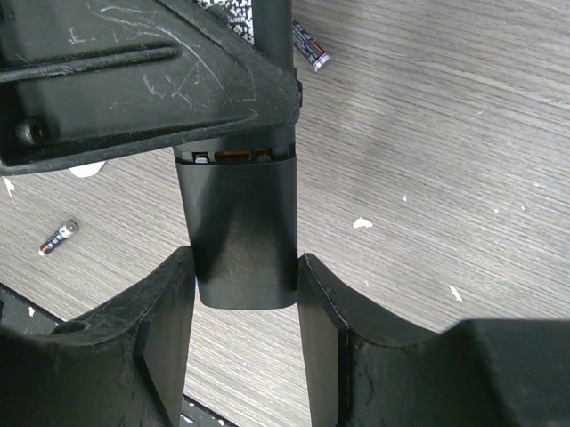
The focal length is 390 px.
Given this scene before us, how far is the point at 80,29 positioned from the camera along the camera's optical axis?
9.2 centimetres

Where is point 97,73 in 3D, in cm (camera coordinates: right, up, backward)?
(-4.9, 3.7, -9.6)

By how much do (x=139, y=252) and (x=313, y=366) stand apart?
20.2 centimetres

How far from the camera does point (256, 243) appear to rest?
0.440 feet

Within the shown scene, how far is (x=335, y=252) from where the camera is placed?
0.773 feet

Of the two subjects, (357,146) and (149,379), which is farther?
(357,146)

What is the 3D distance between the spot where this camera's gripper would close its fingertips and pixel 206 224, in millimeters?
25

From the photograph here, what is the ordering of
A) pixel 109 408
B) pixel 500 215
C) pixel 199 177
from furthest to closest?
pixel 500 215
pixel 199 177
pixel 109 408

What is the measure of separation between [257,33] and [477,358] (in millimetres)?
93

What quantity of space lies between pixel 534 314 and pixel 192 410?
0.246 meters

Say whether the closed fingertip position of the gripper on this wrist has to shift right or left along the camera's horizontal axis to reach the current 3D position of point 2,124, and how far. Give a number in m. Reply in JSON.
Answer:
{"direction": "left", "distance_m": 0.056}

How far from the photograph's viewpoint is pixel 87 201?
0.278 m

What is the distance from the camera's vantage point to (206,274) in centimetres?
14.0

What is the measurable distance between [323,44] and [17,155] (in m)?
0.162

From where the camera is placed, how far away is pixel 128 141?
3.97 inches

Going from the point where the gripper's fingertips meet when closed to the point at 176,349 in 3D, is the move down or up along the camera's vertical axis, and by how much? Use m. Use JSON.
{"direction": "down", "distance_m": 0.021}

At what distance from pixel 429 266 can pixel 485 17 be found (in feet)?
0.417

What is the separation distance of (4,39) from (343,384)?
114mm

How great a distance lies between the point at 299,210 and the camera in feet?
0.770

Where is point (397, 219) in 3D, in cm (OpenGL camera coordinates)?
(6.2, -0.3, -22.1)

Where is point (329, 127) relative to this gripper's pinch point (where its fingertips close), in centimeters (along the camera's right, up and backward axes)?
(3.9, 6.5, -6.9)

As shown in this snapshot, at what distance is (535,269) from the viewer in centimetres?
20.8

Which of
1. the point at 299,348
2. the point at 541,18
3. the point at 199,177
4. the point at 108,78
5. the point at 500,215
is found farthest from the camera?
the point at 299,348

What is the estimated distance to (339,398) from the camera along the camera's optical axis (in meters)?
0.080

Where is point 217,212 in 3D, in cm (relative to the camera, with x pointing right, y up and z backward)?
(-2.3, 0.0, -12.9)

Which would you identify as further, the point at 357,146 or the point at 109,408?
the point at 357,146

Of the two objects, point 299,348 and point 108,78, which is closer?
point 108,78
